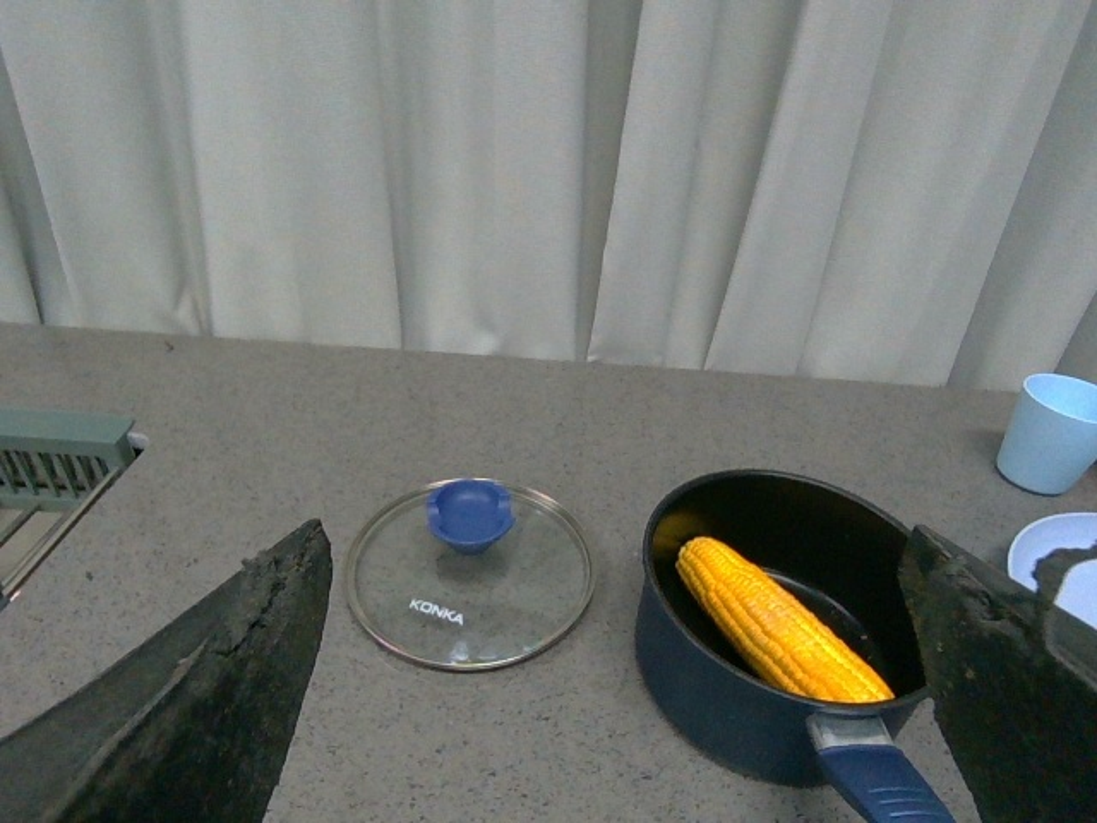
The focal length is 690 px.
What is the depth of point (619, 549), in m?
0.501
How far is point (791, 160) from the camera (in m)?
0.590
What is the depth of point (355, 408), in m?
0.633
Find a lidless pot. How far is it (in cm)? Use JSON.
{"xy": [828, 544], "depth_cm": 44.5}
